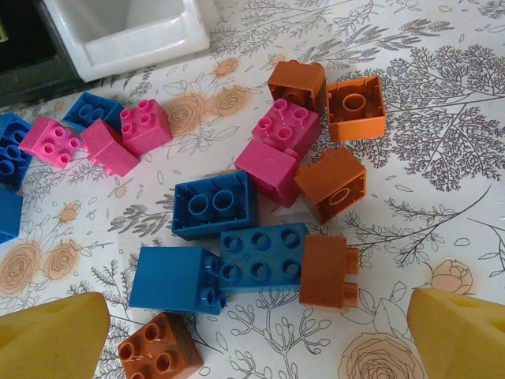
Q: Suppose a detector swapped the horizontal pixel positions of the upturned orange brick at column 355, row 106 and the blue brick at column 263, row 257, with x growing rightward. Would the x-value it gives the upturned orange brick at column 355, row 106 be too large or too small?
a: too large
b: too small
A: b
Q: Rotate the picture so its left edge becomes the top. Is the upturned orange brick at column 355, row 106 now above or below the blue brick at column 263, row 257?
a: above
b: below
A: b
